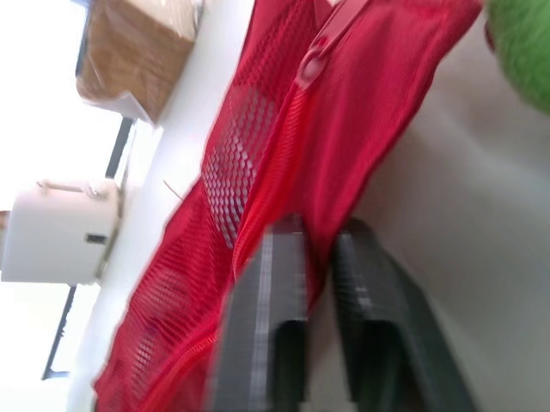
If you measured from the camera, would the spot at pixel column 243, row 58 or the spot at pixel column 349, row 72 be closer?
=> The spot at pixel column 349, row 72
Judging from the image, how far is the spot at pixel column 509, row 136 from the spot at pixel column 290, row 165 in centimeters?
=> ~5.7 cm
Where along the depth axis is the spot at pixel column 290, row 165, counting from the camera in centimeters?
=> ~10.1 cm
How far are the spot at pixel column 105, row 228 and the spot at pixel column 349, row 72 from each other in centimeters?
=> ~57.2 cm
